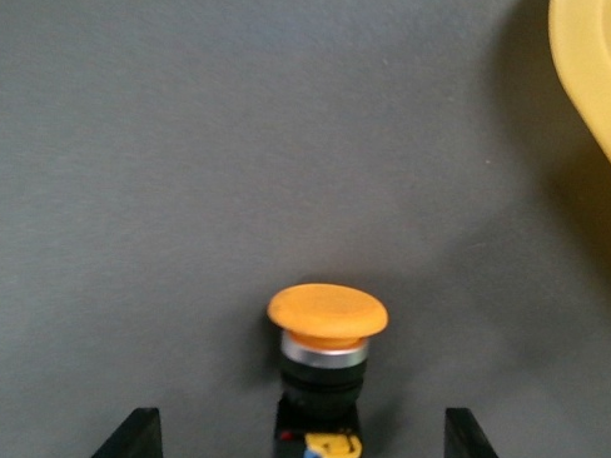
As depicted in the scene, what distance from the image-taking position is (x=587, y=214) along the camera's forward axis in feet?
0.56

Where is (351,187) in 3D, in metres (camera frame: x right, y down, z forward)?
(0.016, -0.015, 0.173)

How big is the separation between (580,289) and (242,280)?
0.417 ft

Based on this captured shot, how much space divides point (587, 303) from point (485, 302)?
39 millimetres

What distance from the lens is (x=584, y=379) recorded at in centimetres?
18.4

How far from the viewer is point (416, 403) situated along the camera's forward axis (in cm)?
18.8

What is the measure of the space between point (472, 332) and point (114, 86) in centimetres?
15.6

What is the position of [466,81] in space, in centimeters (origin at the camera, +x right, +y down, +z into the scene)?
(5.5, -5.0, 16.5)

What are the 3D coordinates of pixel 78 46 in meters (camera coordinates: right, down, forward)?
(-0.075, -0.060, 0.166)

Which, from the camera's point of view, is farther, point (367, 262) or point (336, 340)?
point (367, 262)

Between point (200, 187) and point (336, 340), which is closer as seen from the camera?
point (336, 340)

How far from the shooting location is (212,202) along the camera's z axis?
175mm

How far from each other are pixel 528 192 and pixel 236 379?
0.13 meters

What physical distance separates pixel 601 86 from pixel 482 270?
0.07m

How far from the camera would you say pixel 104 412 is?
7.46 inches

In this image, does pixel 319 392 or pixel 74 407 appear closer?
pixel 319 392

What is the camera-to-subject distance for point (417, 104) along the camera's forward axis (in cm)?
16.7

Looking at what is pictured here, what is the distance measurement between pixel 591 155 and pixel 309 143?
0.10 metres

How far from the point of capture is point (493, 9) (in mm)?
160

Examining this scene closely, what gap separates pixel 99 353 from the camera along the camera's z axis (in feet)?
0.61

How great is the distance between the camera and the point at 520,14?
6.32 inches
